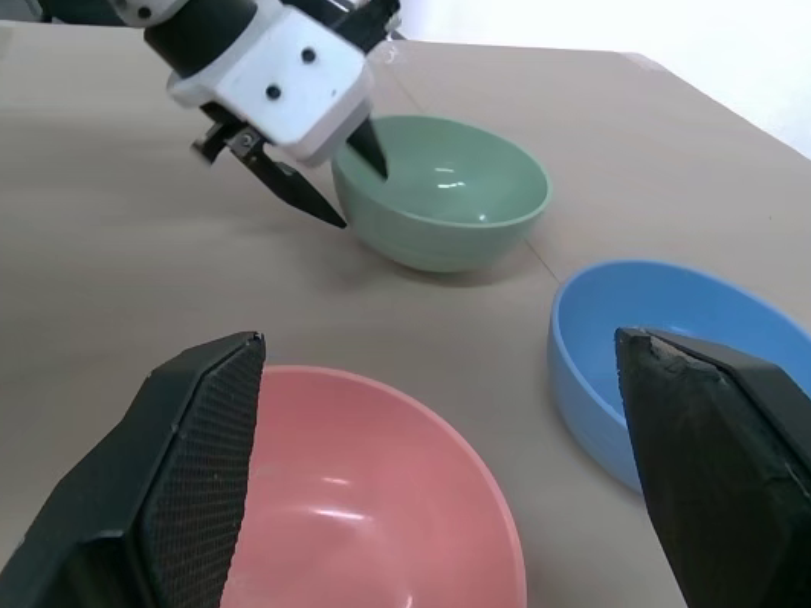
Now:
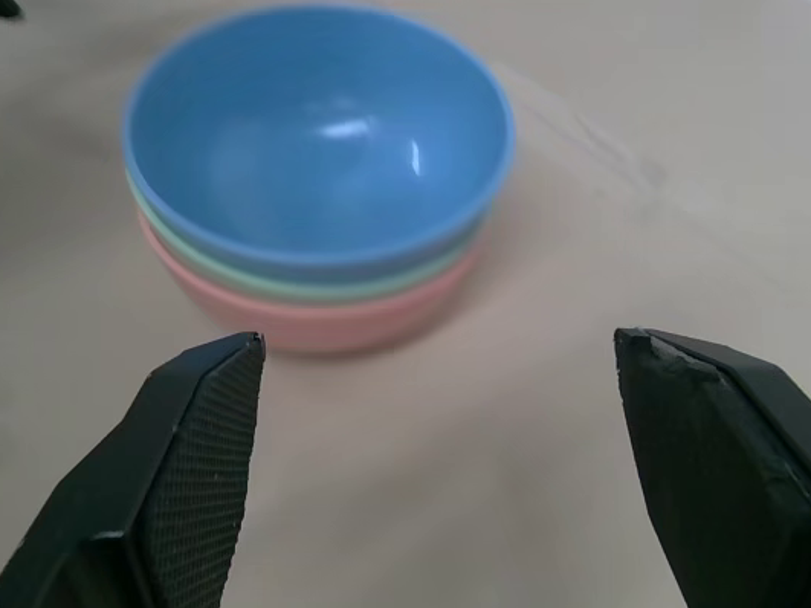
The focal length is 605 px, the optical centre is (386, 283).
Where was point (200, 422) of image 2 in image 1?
on the gripper
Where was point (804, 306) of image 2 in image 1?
out of view
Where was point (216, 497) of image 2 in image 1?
on the gripper
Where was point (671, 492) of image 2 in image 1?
on the gripper
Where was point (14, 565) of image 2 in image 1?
on the gripper
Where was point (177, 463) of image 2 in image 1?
on the gripper
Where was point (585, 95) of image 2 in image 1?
hidden
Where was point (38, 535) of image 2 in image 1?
on the gripper
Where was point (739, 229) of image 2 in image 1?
out of view
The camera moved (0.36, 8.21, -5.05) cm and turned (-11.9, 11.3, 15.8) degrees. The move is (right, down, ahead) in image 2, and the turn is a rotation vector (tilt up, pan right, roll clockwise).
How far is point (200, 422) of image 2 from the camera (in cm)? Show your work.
In image 1: it moves with the camera, so can't triangulate
Depth by eye: about 7.2 cm
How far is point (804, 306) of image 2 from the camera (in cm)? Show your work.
In image 1: out of view, so can't triangulate
Depth by eye: about 29.6 cm
